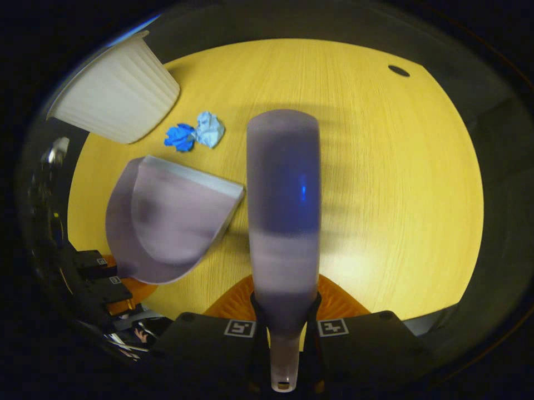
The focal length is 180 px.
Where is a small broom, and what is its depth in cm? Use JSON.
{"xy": [283, 210], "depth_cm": 8.0}
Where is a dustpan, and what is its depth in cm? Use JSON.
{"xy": [168, 221], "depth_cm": 20.8}
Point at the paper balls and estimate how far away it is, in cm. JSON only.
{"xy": [182, 138], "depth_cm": 19.3}
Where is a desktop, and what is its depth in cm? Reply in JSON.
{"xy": [396, 195], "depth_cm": 18.6}
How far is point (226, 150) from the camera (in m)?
0.21
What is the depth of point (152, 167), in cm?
21.8
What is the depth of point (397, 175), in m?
0.19
